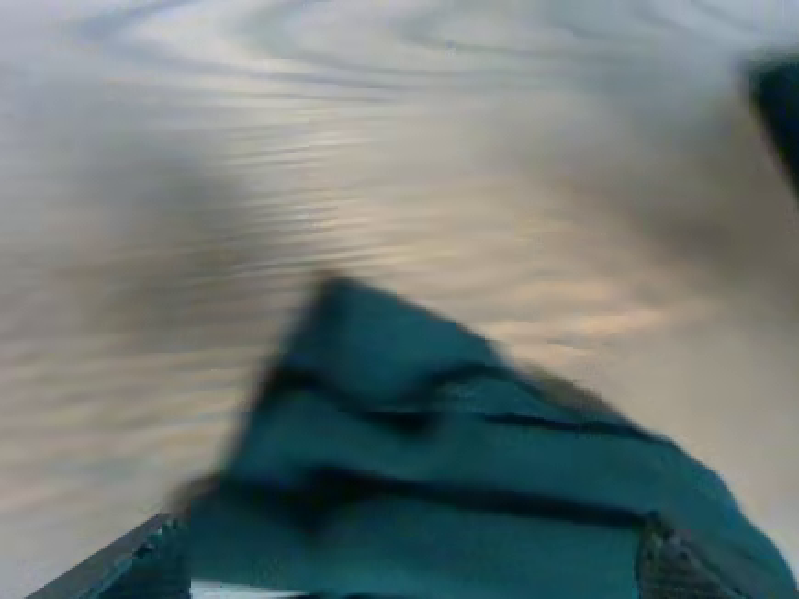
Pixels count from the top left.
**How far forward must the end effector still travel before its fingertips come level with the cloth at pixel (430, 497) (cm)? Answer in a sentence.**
The approach depth from the fingertips to the cloth at pixel (430, 497) is about 12.5 centimetres.

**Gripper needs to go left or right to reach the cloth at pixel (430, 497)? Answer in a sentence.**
To center on the cloth at pixel (430, 497), the arm must translate right.

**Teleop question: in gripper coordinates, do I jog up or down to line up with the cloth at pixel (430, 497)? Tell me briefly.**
It's down in the gripper's frame.

